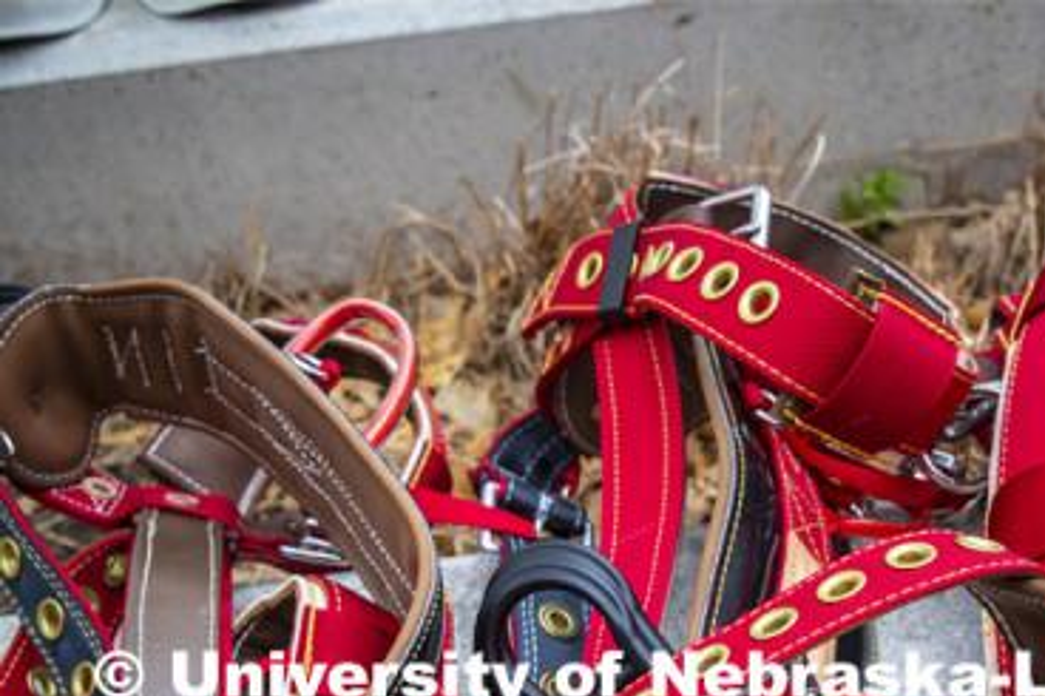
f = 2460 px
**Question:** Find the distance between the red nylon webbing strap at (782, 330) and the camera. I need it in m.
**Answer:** 1.174 metres.

